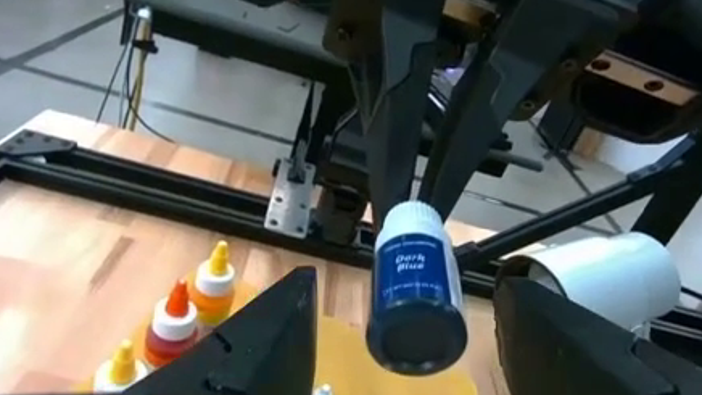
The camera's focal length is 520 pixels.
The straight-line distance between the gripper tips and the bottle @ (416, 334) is 1.7 cm.
